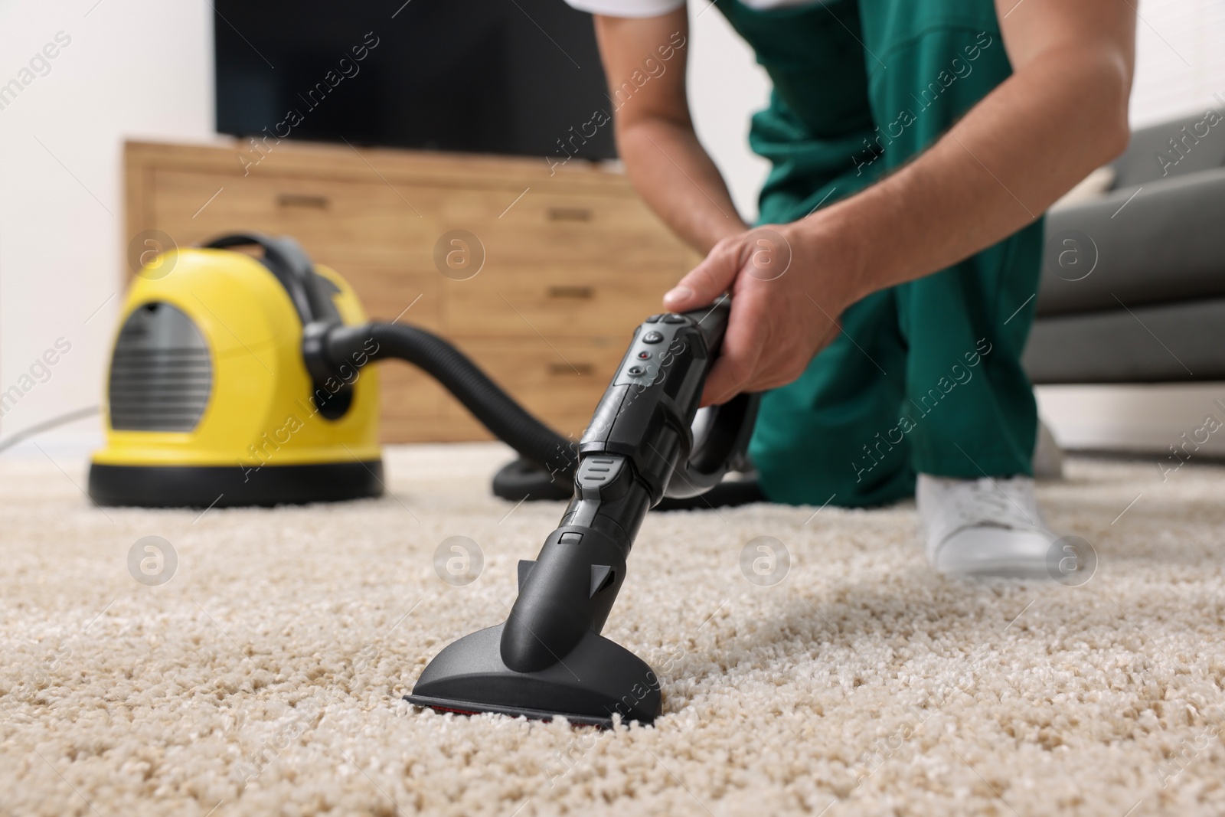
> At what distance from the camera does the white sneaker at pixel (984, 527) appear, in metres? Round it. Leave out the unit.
1.2
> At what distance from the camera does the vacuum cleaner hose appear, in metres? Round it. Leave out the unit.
1.5
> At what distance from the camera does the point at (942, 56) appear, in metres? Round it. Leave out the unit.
1.3
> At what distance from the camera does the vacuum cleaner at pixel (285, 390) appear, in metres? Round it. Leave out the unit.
1.7
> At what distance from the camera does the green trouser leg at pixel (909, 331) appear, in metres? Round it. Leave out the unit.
1.3
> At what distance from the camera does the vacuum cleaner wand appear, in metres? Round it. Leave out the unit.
0.8
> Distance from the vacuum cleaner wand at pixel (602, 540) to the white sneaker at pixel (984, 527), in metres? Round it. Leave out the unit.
0.5
